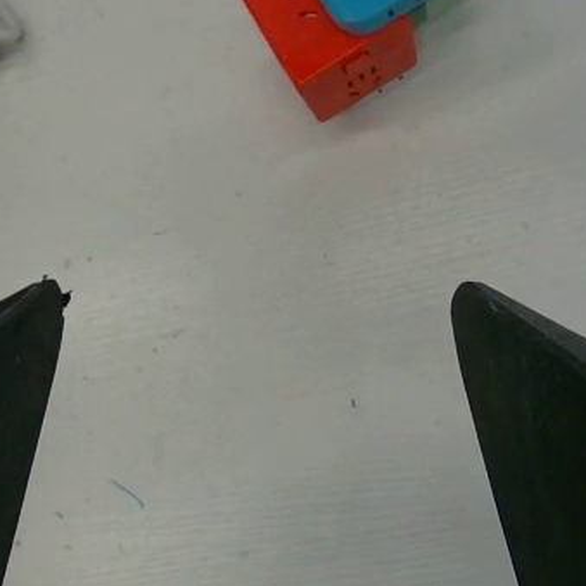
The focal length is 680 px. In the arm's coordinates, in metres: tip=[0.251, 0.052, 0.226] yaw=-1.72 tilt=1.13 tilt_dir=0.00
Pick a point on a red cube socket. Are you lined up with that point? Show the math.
Red cube socket: at (336, 68)
Where the gripper would land if lowered straight down: (386, 346)
Error right in the image ≈ -0.005 m
Error up in the image ≈ 0.116 m
Image right, in the arm's axes = (cos(yaw), sin(yaw)) = (cos(-1.72), sin(-1.72)) = (-0.149, -0.989)
Image up, in the arm's axes = (-sin(yaw), cos(yaw)) = (0.989, -0.149)
Move = error right × image right + error up × image up = -0.005 × (-0.149, -0.989) + 0.116 × (0.989, -0.149) = (0.115, -0.012) m
Goal = tip + move = (0.251, 0.052) + (0.115, -0.012) = (0.366, 0.040) m
Length of the move = √(0.115² + (-0.012)²) = 0.116 m
Lined up (within 0.02 m)? 0.116 ≥ 0.02, so no
